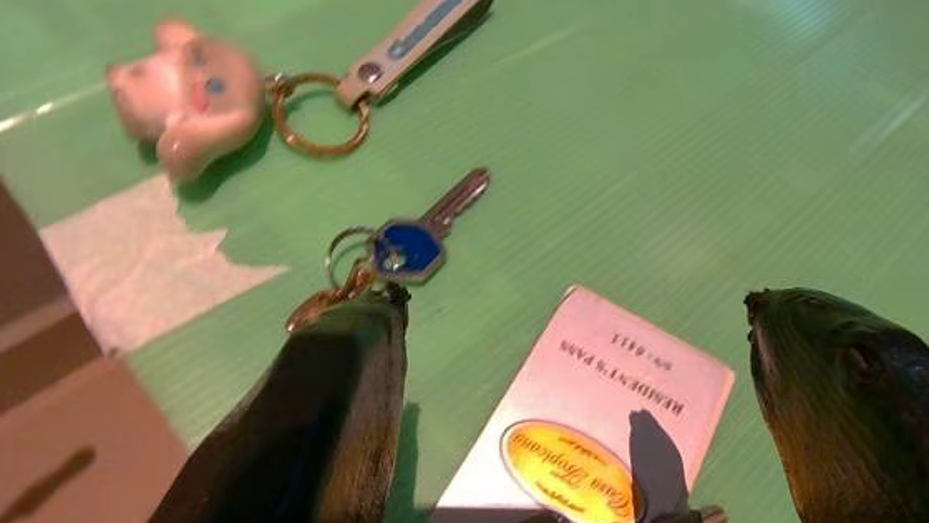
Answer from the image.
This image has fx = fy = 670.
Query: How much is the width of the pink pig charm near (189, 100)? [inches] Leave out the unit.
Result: 1.5
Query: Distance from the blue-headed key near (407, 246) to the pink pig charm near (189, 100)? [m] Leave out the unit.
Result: 0.071
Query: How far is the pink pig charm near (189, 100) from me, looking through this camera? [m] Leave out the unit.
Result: 0.182
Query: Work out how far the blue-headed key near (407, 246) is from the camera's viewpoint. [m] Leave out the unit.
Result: 0.189
